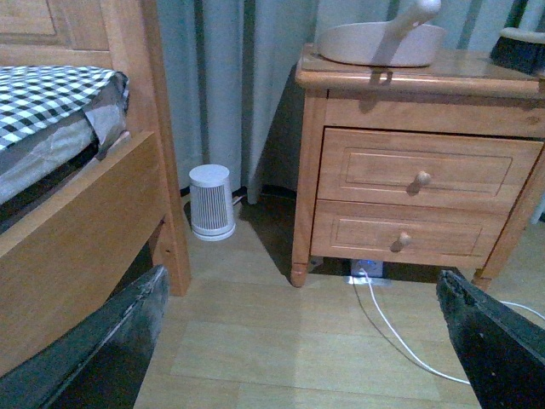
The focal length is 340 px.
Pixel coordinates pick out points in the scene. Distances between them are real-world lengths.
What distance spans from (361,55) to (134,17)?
0.346 meters

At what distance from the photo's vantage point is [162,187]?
59.3 cm

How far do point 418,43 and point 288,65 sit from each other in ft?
1.212

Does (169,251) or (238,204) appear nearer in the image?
(169,251)

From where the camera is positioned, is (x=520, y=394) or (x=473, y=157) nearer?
(x=520, y=394)

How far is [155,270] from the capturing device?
3.78 inches

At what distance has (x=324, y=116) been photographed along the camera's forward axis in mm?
580

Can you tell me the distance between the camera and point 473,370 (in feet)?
0.272

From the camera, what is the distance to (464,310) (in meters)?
0.085

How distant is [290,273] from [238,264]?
0.473 ft

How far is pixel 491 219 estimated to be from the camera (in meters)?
0.645

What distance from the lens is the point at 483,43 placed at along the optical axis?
2.515 feet

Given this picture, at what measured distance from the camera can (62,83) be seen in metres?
0.412

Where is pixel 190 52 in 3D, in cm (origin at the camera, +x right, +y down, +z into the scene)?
(-21.0, -40.3, 86.7)

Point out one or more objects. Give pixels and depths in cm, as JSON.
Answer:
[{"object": "floor", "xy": [256, 342], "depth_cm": 68.3}]

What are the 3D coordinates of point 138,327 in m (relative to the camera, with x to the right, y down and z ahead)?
(-0.033, 0.029, 0.083)

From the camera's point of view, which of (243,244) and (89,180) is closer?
(89,180)

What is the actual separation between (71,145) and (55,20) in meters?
0.238
